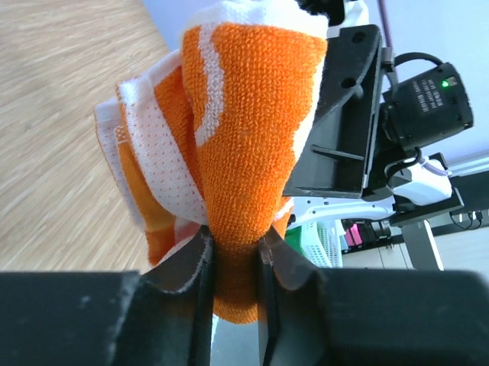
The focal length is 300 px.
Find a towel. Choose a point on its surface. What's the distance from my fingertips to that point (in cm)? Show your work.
Where the fingertips would meet: pixel (238, 221), depth ~ 14.9 cm
Towel: pixel (202, 135), depth ~ 9.9 cm
Forward = object depth - fingertip depth = 9.9 - 14.9 = -5.0 cm
Right of the fingertips ~ -1.1 cm
Down from the fingertips ~ -3.4 cm
Distance = sqrt(forward**2 + right**2 + down**2) = sqrt((-5.0)**2 + (-1.1)**2 + (-3.4)**2) = 6.1 cm
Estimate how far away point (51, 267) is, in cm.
27.6
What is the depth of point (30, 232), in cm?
26.8
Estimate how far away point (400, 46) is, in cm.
60.3
